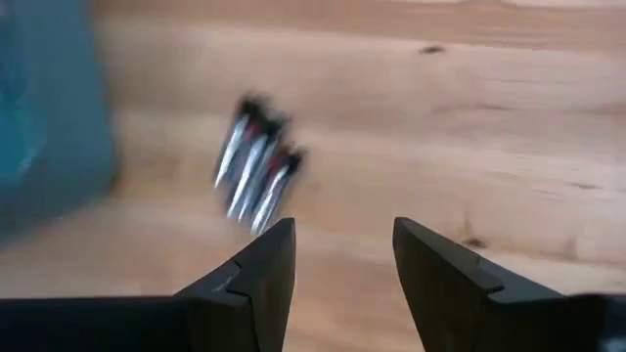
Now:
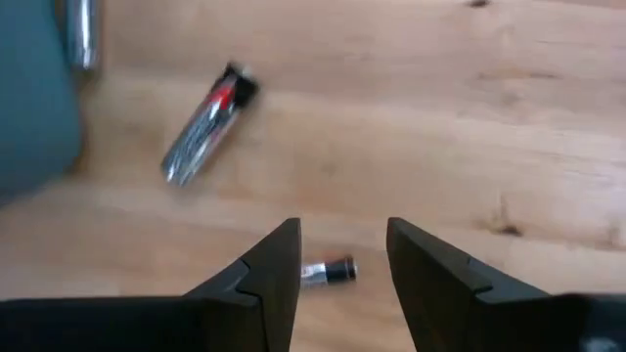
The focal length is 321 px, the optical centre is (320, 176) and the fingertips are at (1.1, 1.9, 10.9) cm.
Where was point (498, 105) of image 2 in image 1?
[456, 133]
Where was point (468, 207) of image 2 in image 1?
[438, 221]
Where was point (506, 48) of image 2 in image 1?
[458, 86]
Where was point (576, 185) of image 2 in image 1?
[532, 202]
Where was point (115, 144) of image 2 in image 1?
[145, 167]
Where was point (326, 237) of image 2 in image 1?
[319, 247]
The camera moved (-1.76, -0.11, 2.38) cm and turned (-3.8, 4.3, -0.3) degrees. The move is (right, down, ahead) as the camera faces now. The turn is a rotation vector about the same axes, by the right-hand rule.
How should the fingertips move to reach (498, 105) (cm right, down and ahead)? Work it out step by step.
Match in image 1: (456, 133)
Lens distortion: small
Corrected for the turn = (456, 133) rotated by (3.8, -4.3, 0.3) degrees = (430, 113)
Disparity in x = 430 - 498 = -68 px
Pixels from centre = 430 - 320 = 110 px
Depth = (focal length * move right - pixels from centre * move ahead) / disparity = (321 * (-1.76) - 110 * 2.38) / (-68) = (-564.96 - 261.8) / (-68) = -826.76 / (-68) = 12.2 cm
Right of the camera = (x - centre x) * depth / focal length = (498 - 320) * 12.2 / 321 = 6.8 cm
Down from the camera = (y - centre y) * depth / focal length = (105 - 176) * 12.2 / 321 = -2.7 cm
From the fingertips = (right, down, depth) - fingertips = (6.8, -2.7, 12.2) - (1.1, 1.9, 10.9) = (5.7, -4.6, 1.3) cm
Is that point where the fingertips would close? no
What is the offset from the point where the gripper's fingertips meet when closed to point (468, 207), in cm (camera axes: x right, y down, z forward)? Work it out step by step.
Match in image 1: (438, 221)
Lens distortion: small
Corrected for the turn = (438, 221) rotated by (3.8, -4.3, 0.3) degrees = (410, 199)
Disparity in x = 410 - 468 = -58 px
Pixels from centre = 410 - 320 = 90 px
Depth = (focal length * move right - pixels from centre * move ahead) / disparity = (321 * (-1.76) - 90 * 2.38) / (-58) = (-564.96 - 214.2) / (-58) = -779.16 / (-58) = 13.4 cm
Right of the camera = (x - centre x) * depth / focal length = (468 - 320) * 13.4 / 321 = 6.2 cm
Down from the camera = (y - centre y) * depth / focal length = (207 - 176) * 13.4 / 321 = 1.3 cm
From the fingertips = (right, down, depth) - fingertips = (6.2, 1.3, 13.4) - (1.1, 1.9, 10.9) = (5.1, -0.6, 2.5) cm
Is that point where the fingertips would close? no
